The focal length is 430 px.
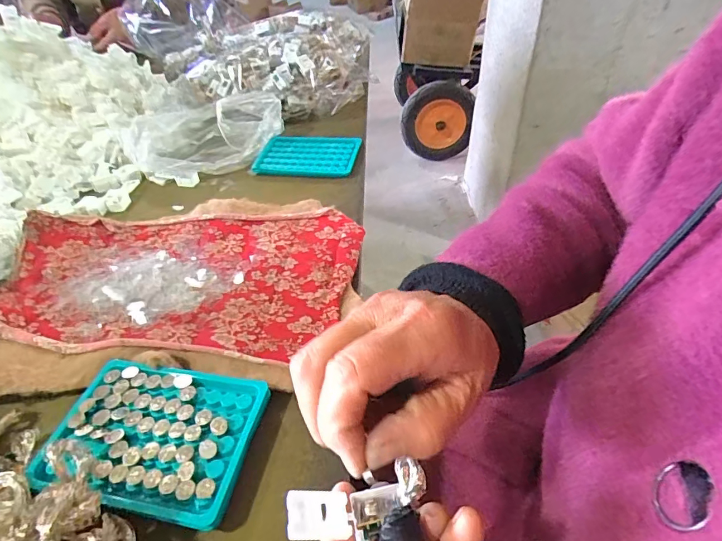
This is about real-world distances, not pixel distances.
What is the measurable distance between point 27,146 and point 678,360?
69.9 cm

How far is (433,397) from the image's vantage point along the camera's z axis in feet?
0.651

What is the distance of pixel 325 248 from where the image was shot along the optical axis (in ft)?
1.405

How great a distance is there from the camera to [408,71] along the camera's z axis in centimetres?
172.2

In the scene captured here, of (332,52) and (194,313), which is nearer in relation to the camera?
(194,313)

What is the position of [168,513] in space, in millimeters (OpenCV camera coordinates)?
(-112, 142, 251)

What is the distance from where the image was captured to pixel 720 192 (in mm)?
186

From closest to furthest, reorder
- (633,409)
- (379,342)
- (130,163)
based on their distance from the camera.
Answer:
(379,342) < (633,409) < (130,163)

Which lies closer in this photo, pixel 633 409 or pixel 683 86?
pixel 633 409

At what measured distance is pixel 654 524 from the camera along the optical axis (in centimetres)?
19.0

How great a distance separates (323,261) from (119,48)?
0.626 metres

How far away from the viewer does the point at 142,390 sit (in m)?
0.309

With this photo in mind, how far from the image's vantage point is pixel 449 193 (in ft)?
5.533

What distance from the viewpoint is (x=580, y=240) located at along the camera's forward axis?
29.3 centimetres

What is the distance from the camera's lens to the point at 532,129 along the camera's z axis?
1137 mm

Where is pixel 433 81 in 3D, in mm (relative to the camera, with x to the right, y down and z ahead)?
(293, -762, 1729)

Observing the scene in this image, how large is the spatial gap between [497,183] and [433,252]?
0.306 meters

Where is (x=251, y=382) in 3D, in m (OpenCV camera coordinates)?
(-0.079, 0.081, 0.310)

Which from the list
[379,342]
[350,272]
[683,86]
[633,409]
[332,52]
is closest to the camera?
[379,342]

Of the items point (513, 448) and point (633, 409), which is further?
point (513, 448)

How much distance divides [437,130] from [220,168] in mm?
1417

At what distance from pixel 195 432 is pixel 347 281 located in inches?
6.89

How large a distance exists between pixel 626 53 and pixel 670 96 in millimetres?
994
